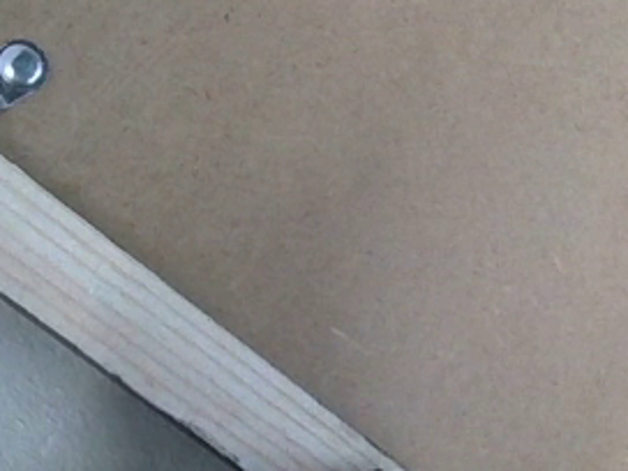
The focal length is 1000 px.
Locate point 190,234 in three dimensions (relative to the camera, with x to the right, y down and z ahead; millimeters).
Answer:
(-18, 0, 150)

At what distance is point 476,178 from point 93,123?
6.2 cm

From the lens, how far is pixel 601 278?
174mm

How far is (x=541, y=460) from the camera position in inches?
6.62

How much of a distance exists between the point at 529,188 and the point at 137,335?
0.072 m

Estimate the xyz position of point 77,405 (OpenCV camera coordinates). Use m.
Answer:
(-0.036, 0.026, 0.151)

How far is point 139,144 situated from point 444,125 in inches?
1.97

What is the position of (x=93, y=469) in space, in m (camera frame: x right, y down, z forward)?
(-0.033, 0.036, 0.151)

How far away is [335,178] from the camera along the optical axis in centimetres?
15.9

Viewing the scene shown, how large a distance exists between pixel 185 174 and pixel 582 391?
0.258ft

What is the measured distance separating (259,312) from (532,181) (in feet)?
0.174

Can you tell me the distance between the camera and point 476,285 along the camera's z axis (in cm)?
16.6

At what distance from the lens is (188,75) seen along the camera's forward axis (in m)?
0.152

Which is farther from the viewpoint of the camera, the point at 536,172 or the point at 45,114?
the point at 536,172

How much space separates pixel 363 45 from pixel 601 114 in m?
0.046

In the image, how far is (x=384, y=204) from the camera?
6.34 inches

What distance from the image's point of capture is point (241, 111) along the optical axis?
0.154m

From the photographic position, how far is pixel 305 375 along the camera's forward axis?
0.155 meters

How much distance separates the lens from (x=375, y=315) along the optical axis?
0.160m

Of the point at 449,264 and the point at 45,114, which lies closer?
the point at 45,114
